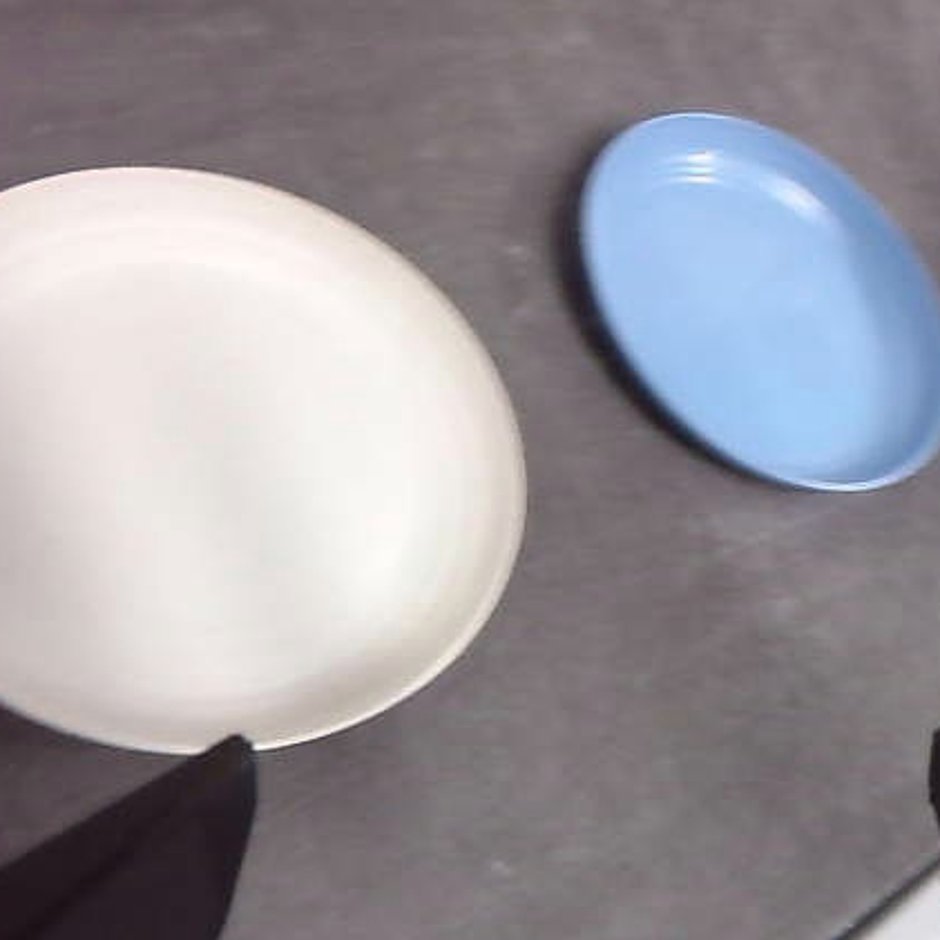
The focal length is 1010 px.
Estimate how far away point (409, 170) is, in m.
0.430
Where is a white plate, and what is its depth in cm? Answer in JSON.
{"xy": [202, 478], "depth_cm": 33.4}
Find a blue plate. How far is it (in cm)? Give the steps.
Location: (766, 300)
Edge pixels: (611, 146), (925, 460)
Size in the image = sqrt((925 - 611)^2 + (460 - 146)^2) = 444 px
Real size: about 20.7 cm
Depth = focal length * real size / size in the image = 1010 * 20.7 / 444 = 47.1 cm
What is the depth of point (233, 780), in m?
0.117
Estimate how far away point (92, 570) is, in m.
0.307
